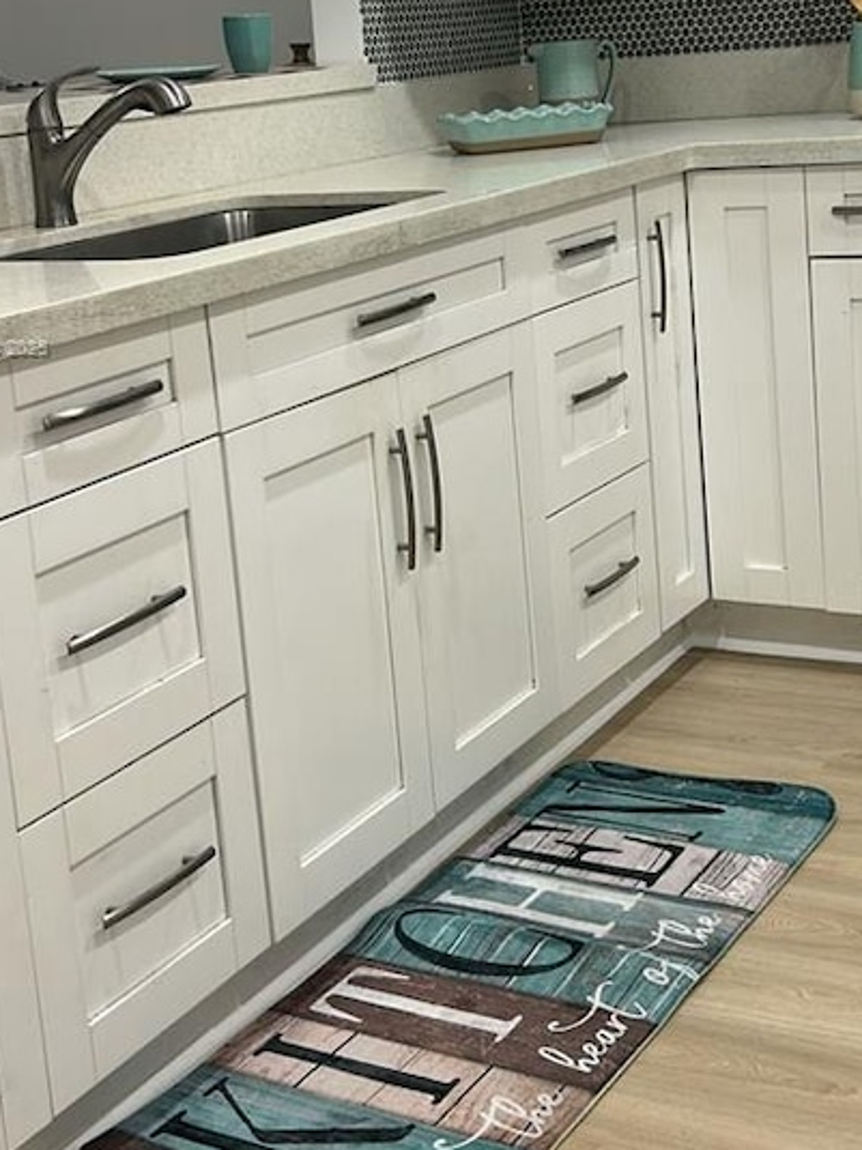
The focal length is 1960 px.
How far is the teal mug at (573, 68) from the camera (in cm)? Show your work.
Edges: (530, 59), (616, 59)
True span ~ 16.7 cm
Apparent span = 616 - 530 = 86 px
Depth = focal length * true span / apparent span = 1960 * 16.7 / 86 = 380.6 cm
